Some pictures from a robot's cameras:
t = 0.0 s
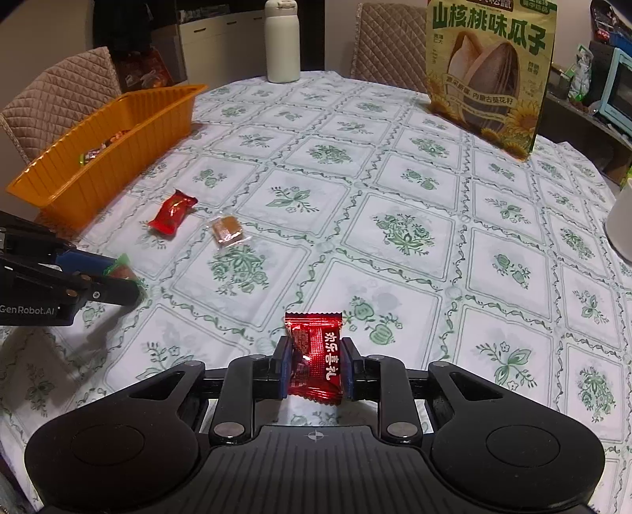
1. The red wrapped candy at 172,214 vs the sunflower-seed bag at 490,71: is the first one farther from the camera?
no
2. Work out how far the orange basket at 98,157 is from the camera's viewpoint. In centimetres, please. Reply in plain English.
Roughly 21.8 centimeters from the viewpoint.
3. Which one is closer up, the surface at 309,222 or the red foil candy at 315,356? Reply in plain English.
Should be the red foil candy at 315,356.
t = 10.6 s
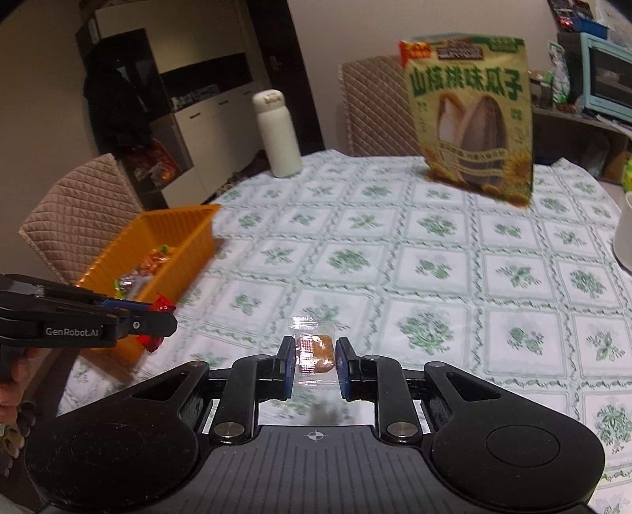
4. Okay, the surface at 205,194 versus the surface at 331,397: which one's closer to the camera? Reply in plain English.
Going with the surface at 331,397.
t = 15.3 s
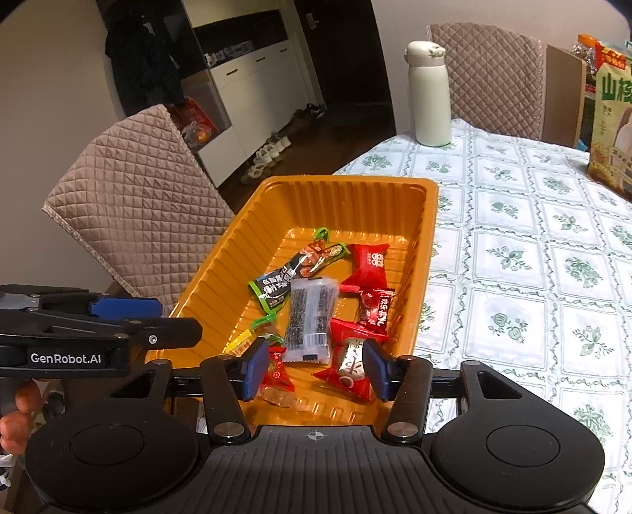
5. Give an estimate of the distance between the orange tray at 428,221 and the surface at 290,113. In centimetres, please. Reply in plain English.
~271.0 centimeters
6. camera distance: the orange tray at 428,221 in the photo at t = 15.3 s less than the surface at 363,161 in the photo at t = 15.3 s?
yes
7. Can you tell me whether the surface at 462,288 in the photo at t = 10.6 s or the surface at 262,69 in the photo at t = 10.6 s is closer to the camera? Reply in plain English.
Going with the surface at 462,288 in the photo at t = 10.6 s.
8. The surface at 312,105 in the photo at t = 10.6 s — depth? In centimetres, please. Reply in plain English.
275.3 centimeters.
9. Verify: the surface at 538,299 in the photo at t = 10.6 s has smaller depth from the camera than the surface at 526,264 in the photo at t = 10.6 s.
yes
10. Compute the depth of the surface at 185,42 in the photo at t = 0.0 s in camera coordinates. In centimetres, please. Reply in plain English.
I'd say 152.7 centimeters.
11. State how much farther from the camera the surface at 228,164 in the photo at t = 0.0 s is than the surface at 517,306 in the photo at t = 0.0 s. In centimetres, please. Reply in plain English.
The gap is 11.1 centimeters.
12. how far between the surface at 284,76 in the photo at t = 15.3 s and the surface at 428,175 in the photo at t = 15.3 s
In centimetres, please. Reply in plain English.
approx 255.1 centimeters
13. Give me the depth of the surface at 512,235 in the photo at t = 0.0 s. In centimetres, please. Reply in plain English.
Estimated at 23.2 centimeters.
